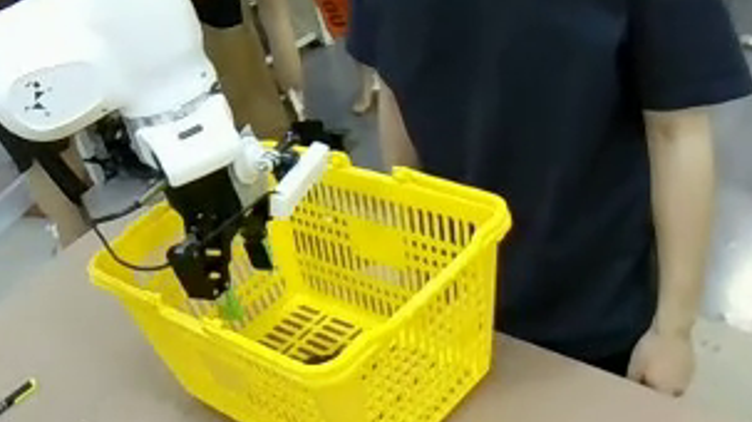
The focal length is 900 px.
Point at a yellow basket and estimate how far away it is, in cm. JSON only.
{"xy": [356, 388], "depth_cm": 69.5}
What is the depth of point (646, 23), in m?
0.780
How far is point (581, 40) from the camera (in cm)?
80.0
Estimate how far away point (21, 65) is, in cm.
65.0
